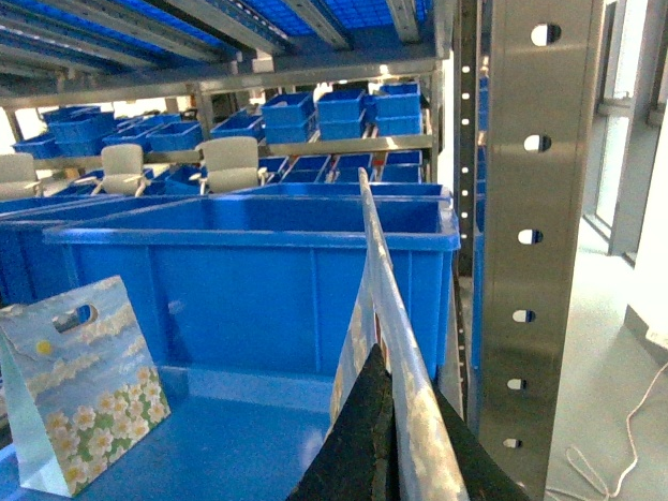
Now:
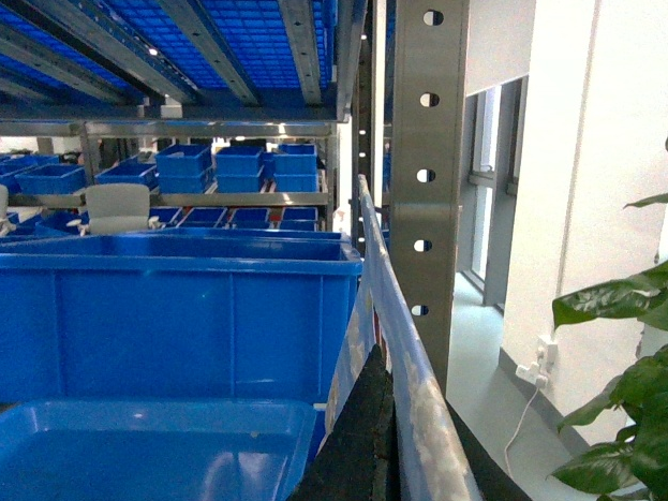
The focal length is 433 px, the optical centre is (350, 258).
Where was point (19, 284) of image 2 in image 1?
[122, 258]
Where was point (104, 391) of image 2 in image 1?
[201, 358]
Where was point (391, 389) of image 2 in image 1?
on the gripper
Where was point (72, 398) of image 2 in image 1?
[174, 363]
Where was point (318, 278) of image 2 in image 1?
[407, 253]
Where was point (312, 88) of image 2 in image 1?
[406, 23]
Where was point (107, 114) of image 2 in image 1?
[203, 74]
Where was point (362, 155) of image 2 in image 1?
[466, 96]
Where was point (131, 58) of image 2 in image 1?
[215, 14]
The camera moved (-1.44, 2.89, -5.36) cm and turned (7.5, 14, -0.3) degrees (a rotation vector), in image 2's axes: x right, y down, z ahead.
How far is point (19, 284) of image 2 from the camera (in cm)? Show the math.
In image 1: (122, 258)
Lens distortion: small
Without the rotation = (122, 258) rotated by (-7.5, -14, 0.3) degrees = (-40, 319)
Shift in x = -40 − 19 = -59 px
Pixels from centre = -40 − 350 = -390 px
Depth = (focal length × move right − pixels from centre × move ahead) / shift = (433 × (-1.44) − (-390) × (-5.36)) / (-59) = (-623.52 − 2090.4) / (-59) = -2713.92 / (-59) = 46.0 cm
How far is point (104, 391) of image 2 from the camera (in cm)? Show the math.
In image 1: (201, 358)
Lens distortion: small
Without the rotation = (201, 358) rotated by (-7.5, -14, 0.3) degrees = (58, 437)
Shift in x = 58 − 104 = -46 px
Pixels from centre = 58 − 350 = -292 px
Depth = (focal length × move right − pixels from centre × move ahead) / shift = (433 × (-1.44) − (-292) × (-5.36)) / (-46) = (-623.52 − 1565.12) / (-46) = -2188.64 / (-46) = 47.6 cm
